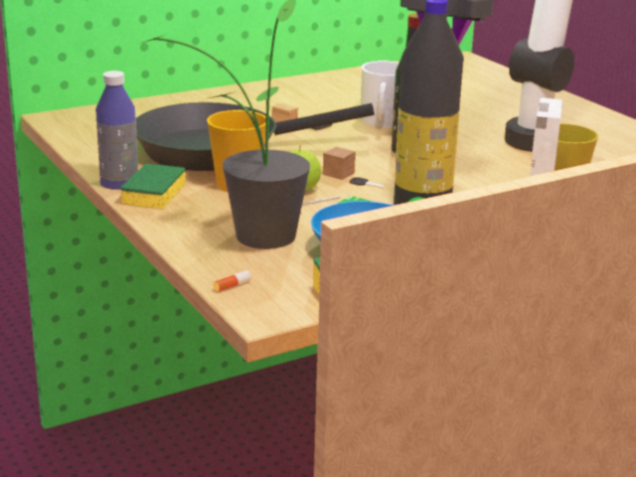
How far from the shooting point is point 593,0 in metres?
5.980

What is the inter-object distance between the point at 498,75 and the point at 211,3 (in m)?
0.620

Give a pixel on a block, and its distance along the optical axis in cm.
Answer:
[339, 163], 175.2 cm

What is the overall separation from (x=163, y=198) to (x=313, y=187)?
23.3 cm

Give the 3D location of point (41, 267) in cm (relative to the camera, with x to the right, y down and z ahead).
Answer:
(-53.3, 5.6, 214.1)

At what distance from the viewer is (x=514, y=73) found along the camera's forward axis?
6.165 ft

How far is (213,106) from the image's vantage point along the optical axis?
1954 millimetres

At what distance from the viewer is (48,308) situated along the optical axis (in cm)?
218.3

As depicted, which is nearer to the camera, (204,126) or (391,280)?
(391,280)

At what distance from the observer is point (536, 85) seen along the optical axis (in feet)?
6.127

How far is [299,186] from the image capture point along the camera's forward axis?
149.5 cm

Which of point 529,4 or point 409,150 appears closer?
point 409,150

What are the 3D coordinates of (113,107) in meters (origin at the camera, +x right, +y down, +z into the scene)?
(-0.303, -0.194, 1.650)

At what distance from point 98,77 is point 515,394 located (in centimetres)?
110.9

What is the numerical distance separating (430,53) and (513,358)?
49.0 cm

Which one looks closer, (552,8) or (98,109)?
(98,109)

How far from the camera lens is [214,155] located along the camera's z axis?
1690 millimetres

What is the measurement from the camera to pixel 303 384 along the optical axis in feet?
8.083

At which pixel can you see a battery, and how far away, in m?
(232, 280), 1.413 m
